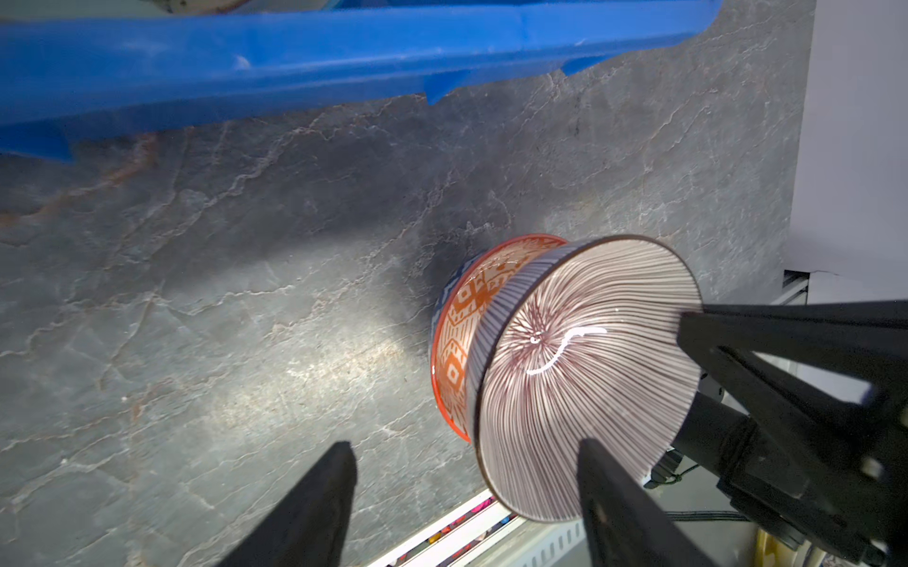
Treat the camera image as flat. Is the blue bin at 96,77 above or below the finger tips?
The blue bin at 96,77 appears above the finger tips in the camera image.
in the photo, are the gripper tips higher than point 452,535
Yes.
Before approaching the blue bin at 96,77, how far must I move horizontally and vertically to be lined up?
Approximately 7.0 cm to the left and 9.3 cm up.
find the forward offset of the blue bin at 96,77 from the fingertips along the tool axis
About 1.2 cm along the axis.
